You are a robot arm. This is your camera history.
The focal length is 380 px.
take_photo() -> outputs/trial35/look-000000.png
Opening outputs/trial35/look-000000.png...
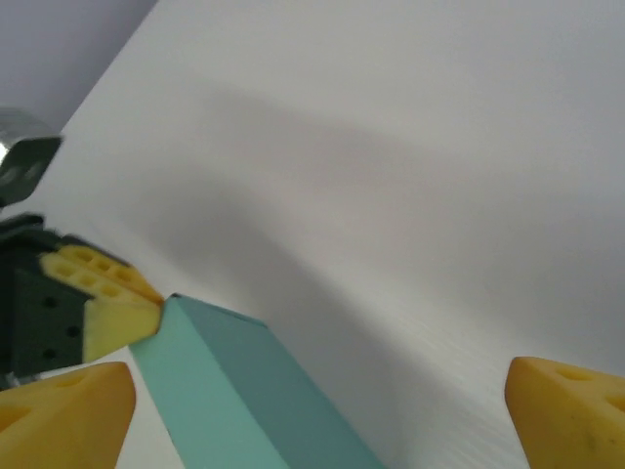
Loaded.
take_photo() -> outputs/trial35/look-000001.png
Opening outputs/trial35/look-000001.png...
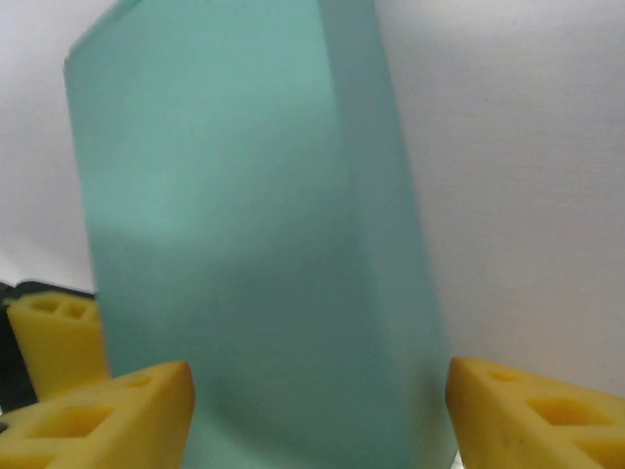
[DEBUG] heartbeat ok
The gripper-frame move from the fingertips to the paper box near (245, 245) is 0.018 m to the left, 0.029 m up and 0.015 m forward.
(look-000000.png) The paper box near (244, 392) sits 0.101 m from the gripper's fingertips.
